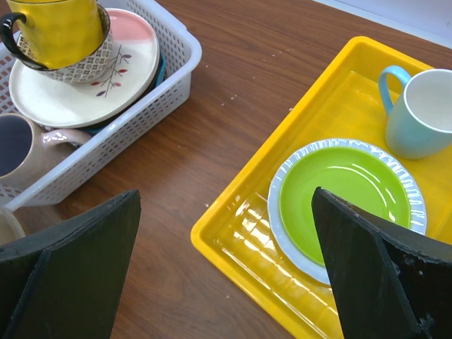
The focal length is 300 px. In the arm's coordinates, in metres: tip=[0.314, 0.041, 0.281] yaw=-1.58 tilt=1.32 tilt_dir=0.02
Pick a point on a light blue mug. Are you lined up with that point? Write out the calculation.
Light blue mug: pixel (440, 93)
Where the gripper would land if lowered straight down: (253, 260)
Offset right in the picture ≈ 0.231 m
Offset up in the picture ≈ 0.172 m
Picture right, in the arm's axes = (cos(yaw), sin(yaw)) = (cos(-1.58), sin(-1.58)) = (-0.009, -1.000)
Picture up, in the arm's axes = (-sin(yaw), cos(yaw)) = (1.000, -0.009)
Move = offset right × picture right + offset up × picture up = 0.231 × (-0.009, -1.000) + 0.172 × (1.000, -0.009) = (0.170, -0.233) m
Goal = tip + move = (0.314, 0.041) + (0.170, -0.233) = (0.484, -0.192) m
Length of the move = √(0.170² + (-0.233)²) = 0.288 m
Lined up (within 0.02 m)? 0.288 ≥ 0.02, so no
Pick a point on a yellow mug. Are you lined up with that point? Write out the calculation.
Yellow mug: pixel (55, 14)
Where the gripper would land if lowered straight down: (253, 260)
Offset right in the picture ≈ -0.183 m
Offset up in the picture ≈ 0.219 m
Picture right, in the arm's axes = (cos(yaw), sin(yaw)) = (cos(-1.58), sin(-1.58)) = (-0.009, -1.000)
Picture up, in the arm's axes = (-sin(yaw), cos(yaw)) = (1.000, -0.009)
Move = offset right × picture right + offset up × picture up = -0.183 × (-0.009, -1.000) + 0.219 × (1.000, -0.009) = (0.221, 0.181) m
Goal = tip + move = (0.314, 0.041) + (0.221, 0.181) = (0.535, 0.222) m
Length of the move = √(0.221² + 0.181²) = 0.286 m
Lined up (within 0.02 m)? 0.286 ≥ 0.02, so no
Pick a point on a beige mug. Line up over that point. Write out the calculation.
Beige mug: pixel (16, 152)
Where the gripper would land if lowered straight down: (253, 260)
Offset right in the picture ≈ -0.279 m
Offset up in the picture ≈ 0.116 m
Picture right, in the arm's axes = (cos(yaw), sin(yaw)) = (cos(-1.58), sin(-1.58)) = (-0.009, -1.000)
Picture up, in the arm's axes = (-sin(yaw), cos(yaw)) = (1.000, -0.009)
Move = offset right × picture right + offset up × picture up = -0.279 × (-0.009, -1.000) + 0.116 × (1.000, -0.009) = (0.119, 0.278) m
Goal = tip + move = (0.314, 0.041) + (0.119, 0.278) = (0.433, 0.319) m
Length of the move = √(0.119² + 0.278²) = 0.302 m
Lined up before the move (within 0.02 m)? 0.302 ≥ 0.02, so no
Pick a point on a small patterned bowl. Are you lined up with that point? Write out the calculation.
Small patterned bowl: pixel (89, 68)
Where the gripper would land if lowered straight down: (253, 260)
Offset right in the picture ≈ -0.181 m
Offset up in the picture ≈ 0.205 m
Picture right, in the arm's axes = (cos(yaw), sin(yaw)) = (cos(-1.58), sin(-1.58)) = (-0.009, -1.000)
Picture up, in the arm's axes = (-sin(yaw), cos(yaw)) = (1.000, -0.009)
Move = offset right × picture right + offset up × picture up = -0.181 × (-0.009, -1.000) + 0.205 × (1.000, -0.009) = (0.207, 0.179) m
Goal = tip + move = (0.314, 0.041) + (0.207, 0.179) = (0.521, 0.220) m
Length of the move = √(0.207² + 0.179²) = 0.274 m
Lined up (within 0.02 m)? 0.274 ≥ 0.02, so no
